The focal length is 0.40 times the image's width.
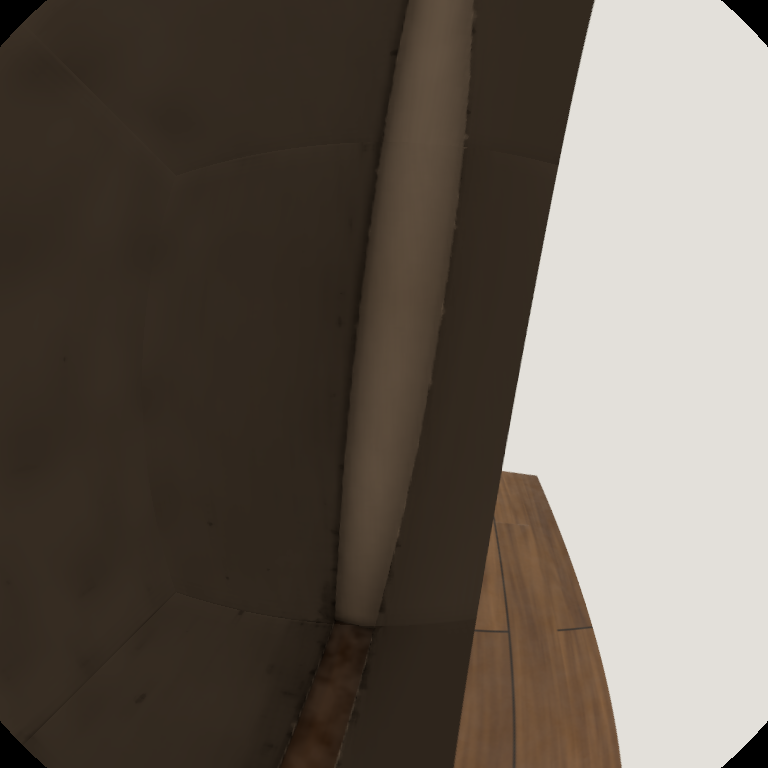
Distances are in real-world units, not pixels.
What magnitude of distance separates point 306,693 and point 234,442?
20.42 inches

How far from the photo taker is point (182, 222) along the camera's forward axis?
0.222 ft

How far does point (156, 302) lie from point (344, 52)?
19.2cm

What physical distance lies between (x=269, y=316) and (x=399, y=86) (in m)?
0.295

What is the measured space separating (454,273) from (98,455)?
6.01 inches

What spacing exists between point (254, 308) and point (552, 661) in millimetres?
747

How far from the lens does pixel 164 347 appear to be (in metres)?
0.074

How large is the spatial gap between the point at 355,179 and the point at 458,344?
0.203m

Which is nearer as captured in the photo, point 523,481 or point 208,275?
point 208,275

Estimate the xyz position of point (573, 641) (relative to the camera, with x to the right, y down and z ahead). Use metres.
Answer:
(0.406, 0.552, 0.404)

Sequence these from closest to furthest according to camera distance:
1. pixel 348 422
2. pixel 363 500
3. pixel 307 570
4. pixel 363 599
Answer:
pixel 307 570, pixel 348 422, pixel 363 500, pixel 363 599

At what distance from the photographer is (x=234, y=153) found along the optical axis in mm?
77

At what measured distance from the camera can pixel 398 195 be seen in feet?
0.831

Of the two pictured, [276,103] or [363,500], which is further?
[363,500]

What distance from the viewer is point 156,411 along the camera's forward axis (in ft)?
0.243

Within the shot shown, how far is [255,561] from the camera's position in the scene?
14.9 cm

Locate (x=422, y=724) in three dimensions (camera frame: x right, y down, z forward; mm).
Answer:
(3, 26, 13)

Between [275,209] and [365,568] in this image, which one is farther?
[365,568]

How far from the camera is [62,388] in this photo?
4.1 cm

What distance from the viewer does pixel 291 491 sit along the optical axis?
0.644 ft

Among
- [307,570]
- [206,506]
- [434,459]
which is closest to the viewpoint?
[434,459]

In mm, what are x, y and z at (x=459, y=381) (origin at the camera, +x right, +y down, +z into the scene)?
(13, 0, 51)

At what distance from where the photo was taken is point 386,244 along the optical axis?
270 millimetres
